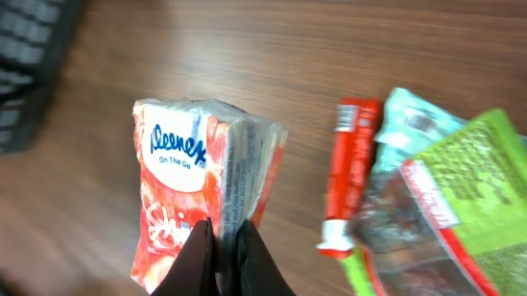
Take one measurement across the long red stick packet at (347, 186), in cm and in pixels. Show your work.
Actual size ≈ 14.0 cm
Edge pixels: (337, 258), (361, 99)
Apparent size = √((361 - 337)² + (258 - 99)²) = 161 px
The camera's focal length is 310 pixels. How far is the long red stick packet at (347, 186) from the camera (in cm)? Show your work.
Depth = focal length × actual size / apparent size = 310 × 14.0 / 161 = 27.0 cm
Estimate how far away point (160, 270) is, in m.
0.125
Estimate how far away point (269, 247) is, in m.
0.321
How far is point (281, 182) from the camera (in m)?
0.328
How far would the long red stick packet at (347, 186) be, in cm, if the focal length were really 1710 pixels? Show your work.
Depth = focal length × actual size / apparent size = 1710 × 14.0 / 161 = 148.7 cm
